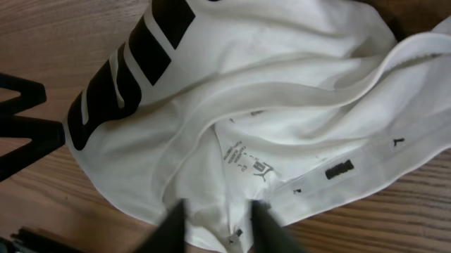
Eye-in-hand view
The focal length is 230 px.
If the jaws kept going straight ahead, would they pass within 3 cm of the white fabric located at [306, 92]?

no

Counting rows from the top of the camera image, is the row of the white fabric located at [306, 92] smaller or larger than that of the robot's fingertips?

smaller

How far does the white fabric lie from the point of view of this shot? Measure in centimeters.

10.1 cm

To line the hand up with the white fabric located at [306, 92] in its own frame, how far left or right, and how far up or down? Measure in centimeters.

right 3.7 cm, up 4.3 cm

